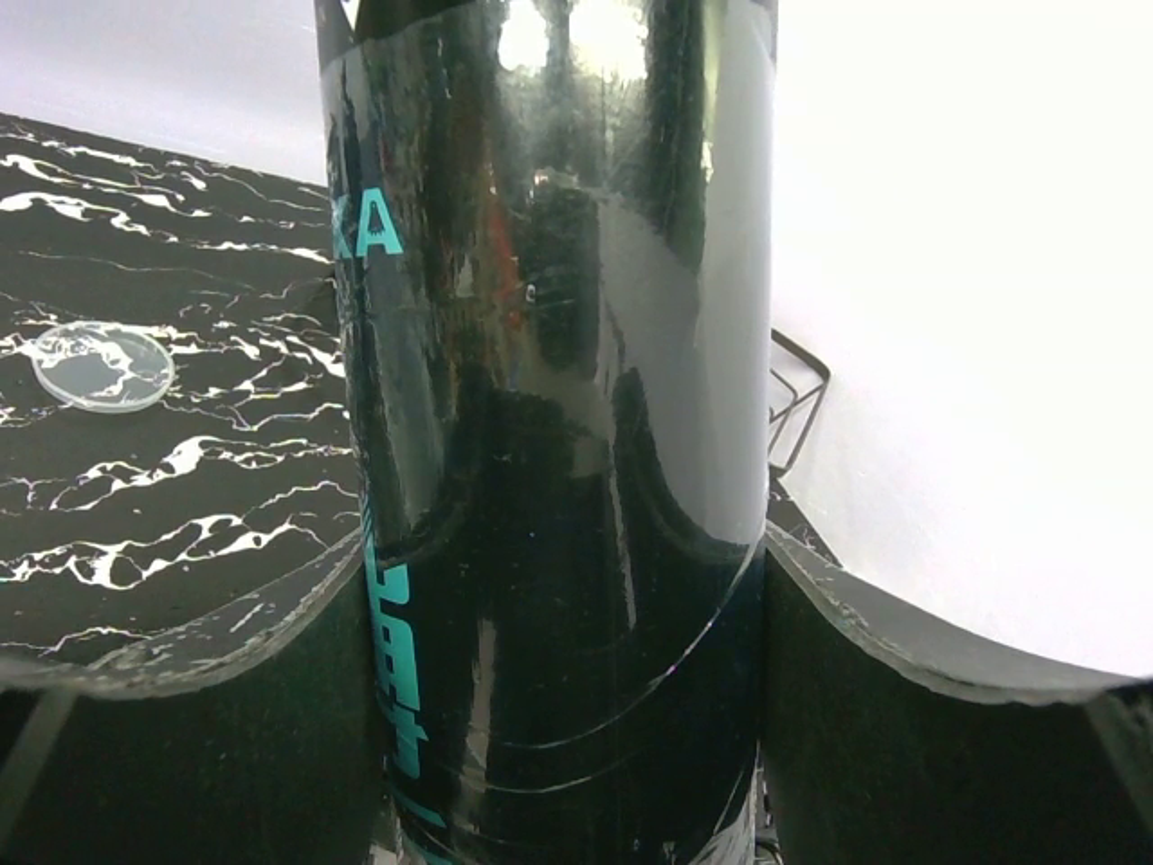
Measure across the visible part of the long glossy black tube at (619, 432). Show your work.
Actual size ~ 5.8 cm
Edges: (355, 432), (766, 432)
Apparent size = 766 - 355 = 411 px
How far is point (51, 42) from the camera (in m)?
0.508
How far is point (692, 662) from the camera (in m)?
0.095
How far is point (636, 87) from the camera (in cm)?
8.1
